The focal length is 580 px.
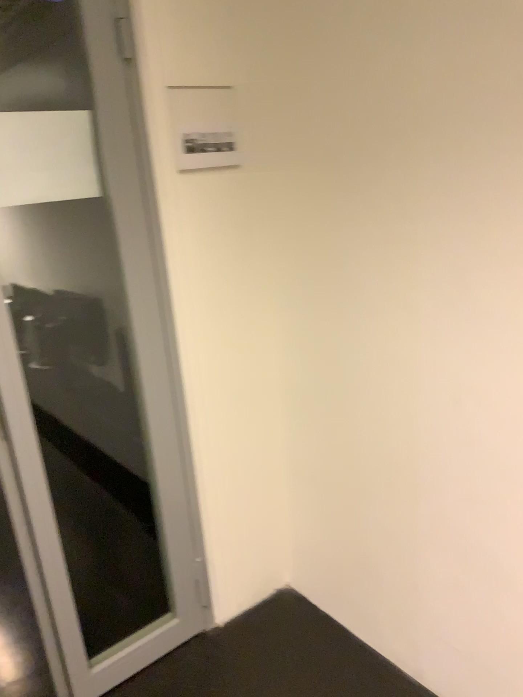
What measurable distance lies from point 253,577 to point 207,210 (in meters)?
1.28

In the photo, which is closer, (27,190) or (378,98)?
(378,98)

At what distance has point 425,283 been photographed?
1354 millimetres

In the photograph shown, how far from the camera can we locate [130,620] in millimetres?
2035

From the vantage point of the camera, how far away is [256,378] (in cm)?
186

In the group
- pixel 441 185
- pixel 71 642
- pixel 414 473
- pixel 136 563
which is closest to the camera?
pixel 441 185

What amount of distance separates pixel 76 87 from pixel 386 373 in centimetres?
187

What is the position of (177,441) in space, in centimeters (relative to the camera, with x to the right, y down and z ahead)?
(-25, 31, 178)

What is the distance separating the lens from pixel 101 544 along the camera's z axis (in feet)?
8.19

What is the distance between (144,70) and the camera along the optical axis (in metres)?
1.50

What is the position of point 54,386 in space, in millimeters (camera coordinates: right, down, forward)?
(-1280, 285, 3623)

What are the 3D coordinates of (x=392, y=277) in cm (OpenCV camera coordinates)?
(32, -15, 142)

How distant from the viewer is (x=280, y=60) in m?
1.52

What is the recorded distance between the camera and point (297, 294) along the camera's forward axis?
1.73 meters

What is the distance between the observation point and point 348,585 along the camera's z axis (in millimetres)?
1867

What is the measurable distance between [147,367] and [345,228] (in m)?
0.70

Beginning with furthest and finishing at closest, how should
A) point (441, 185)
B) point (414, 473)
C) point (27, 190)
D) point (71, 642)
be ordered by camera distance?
point (71, 642) → point (414, 473) → point (27, 190) → point (441, 185)

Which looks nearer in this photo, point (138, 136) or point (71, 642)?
point (138, 136)

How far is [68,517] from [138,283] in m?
1.59

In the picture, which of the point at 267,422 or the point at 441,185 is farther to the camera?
the point at 267,422

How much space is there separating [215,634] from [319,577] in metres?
0.40

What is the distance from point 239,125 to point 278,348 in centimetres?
67

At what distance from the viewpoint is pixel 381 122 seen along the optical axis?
1330 mm
